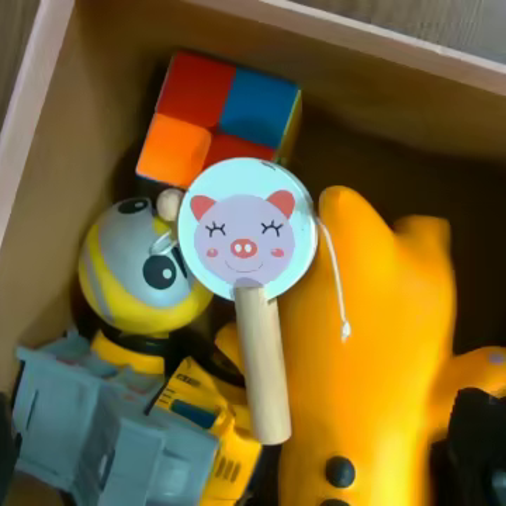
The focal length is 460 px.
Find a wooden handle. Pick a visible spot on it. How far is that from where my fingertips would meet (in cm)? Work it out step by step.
Where the fingertips would meet: pixel (233, 416), depth ≈ 9.5 cm
Wooden handle: pixel (256, 311), depth ≈ 15.9 cm
Forward = object depth - fingertip depth = 15.9 - 9.5 = 6.4 cm
Right of the fingertips ≈ 0.7 cm
Down from the fingertips ≈ -1.4 cm
Distance = √(forward² + right² + down²) = √(6.4² + 0.7² + (-1.4)²) = 6.6 cm
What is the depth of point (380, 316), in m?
0.154
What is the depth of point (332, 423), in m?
0.157
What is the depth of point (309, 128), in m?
0.205
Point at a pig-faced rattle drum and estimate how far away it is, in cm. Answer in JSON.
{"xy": [246, 231], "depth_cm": 15.7}
